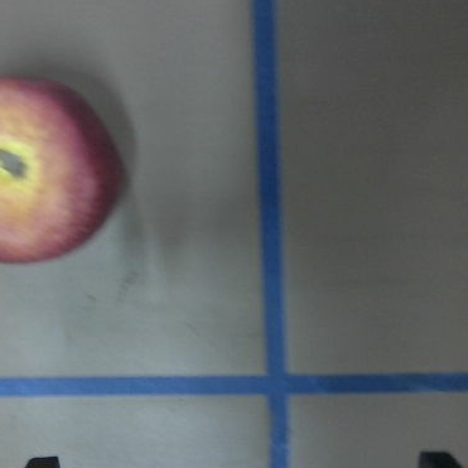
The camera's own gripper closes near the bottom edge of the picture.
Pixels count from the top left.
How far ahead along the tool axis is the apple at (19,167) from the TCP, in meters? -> about 0.05 meters
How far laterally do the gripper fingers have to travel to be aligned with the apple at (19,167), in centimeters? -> 7 centimeters left
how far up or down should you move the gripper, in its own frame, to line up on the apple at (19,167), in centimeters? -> 8 centimeters up
